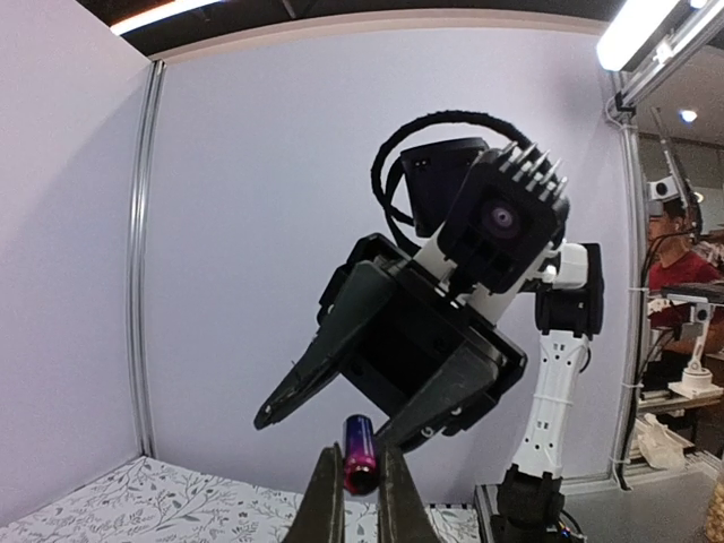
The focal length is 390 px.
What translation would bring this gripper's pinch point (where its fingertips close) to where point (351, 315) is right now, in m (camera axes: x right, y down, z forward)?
(-0.004, -0.033, 0.057)

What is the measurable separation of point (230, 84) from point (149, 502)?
2.809ft

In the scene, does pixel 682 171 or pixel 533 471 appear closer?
pixel 533 471

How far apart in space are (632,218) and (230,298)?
2.614 ft

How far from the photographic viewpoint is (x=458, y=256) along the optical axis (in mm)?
137

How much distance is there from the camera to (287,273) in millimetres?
717

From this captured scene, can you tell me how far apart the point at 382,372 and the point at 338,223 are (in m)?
0.538

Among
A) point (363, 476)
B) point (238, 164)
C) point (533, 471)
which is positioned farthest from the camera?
point (238, 164)

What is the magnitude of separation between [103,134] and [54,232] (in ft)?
0.775

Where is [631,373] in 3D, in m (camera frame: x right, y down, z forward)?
(0.508, 0.200, 0.579)

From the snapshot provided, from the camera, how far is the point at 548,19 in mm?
1795

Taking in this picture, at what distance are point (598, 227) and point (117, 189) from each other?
0.977m

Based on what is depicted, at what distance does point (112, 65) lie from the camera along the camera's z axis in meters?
0.633

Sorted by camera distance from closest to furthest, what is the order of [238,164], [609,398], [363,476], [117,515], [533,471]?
[363,476] < [533,471] < [117,515] < [609,398] < [238,164]

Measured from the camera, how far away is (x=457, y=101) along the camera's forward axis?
0.671m

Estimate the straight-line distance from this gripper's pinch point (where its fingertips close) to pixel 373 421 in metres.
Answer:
0.625

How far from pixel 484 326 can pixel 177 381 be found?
77.6 centimetres

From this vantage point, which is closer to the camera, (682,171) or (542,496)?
(542,496)

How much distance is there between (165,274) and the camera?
0.766 metres

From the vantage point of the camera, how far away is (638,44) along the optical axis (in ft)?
1.308

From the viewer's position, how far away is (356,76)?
27.81 inches

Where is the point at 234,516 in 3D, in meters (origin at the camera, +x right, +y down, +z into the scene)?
(-0.210, 0.420, 0.534)

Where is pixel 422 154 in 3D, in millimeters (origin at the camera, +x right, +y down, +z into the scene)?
(38, -68, 226)

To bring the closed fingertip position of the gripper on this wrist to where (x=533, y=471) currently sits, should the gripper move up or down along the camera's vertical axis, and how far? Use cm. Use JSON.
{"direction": "down", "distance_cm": 20.9}

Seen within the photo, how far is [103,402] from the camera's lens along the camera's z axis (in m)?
0.650

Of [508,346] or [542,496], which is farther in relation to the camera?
[542,496]

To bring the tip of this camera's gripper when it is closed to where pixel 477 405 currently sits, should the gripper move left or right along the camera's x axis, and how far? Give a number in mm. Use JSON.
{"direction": "right", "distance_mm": 56}
